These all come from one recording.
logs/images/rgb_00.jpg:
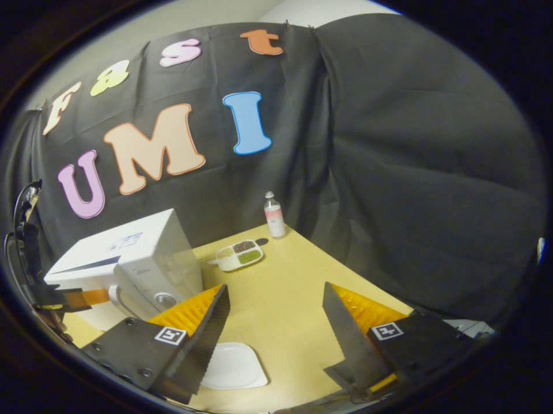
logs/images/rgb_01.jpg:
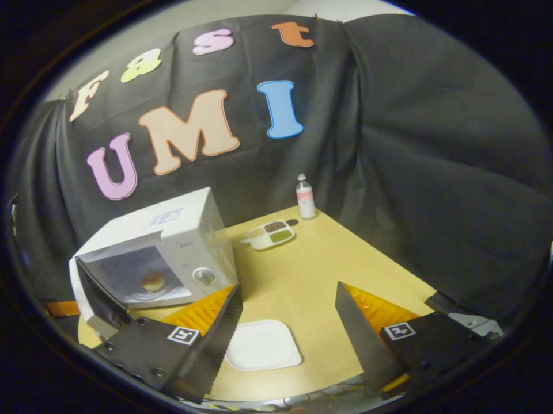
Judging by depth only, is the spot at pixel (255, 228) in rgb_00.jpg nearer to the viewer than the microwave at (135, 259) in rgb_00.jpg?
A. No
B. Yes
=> A.
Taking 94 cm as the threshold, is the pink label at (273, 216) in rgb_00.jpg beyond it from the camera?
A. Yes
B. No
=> B.
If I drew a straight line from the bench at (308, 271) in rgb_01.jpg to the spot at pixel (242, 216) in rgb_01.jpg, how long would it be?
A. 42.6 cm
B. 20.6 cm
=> A.
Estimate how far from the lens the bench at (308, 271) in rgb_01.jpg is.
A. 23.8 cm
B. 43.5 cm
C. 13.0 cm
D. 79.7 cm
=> B.
